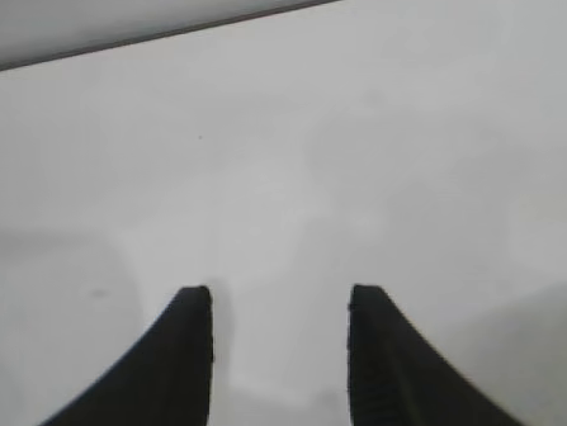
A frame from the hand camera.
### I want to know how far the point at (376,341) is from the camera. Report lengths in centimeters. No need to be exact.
10 cm

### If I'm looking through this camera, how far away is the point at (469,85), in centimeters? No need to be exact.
29 cm

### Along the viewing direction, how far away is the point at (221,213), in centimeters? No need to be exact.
26 cm

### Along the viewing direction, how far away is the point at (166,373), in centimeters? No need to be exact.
9 cm

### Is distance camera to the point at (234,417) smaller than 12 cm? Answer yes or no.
no

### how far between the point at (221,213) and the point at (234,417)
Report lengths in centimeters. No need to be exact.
8 cm

